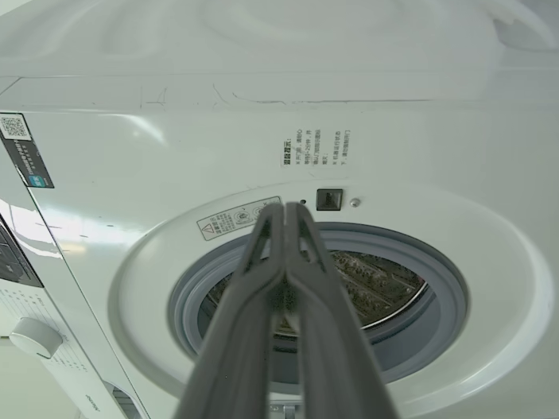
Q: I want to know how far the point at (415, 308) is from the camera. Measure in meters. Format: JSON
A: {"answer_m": 0.562}
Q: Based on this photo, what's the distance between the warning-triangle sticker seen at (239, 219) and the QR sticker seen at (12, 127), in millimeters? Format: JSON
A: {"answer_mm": 186}
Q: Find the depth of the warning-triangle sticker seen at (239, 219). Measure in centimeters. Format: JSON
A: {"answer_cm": 35.4}
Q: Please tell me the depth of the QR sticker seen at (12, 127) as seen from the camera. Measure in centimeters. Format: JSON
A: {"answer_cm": 27.2}
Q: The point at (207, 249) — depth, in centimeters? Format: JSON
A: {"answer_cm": 38.0}
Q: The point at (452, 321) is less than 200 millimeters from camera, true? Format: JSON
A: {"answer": false}
